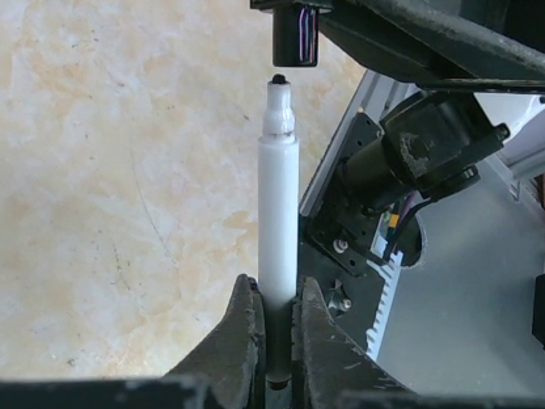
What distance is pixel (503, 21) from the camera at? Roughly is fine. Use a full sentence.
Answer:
The depth of pixel (503, 21) is 13 centimeters.
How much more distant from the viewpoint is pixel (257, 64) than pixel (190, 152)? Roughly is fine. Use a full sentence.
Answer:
Along the optical axis, pixel (257, 64) lies beyond pixel (190, 152) by 10 centimeters.
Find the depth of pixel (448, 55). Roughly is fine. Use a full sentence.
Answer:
The camera sees pixel (448, 55) at a depth of 12 centimeters.
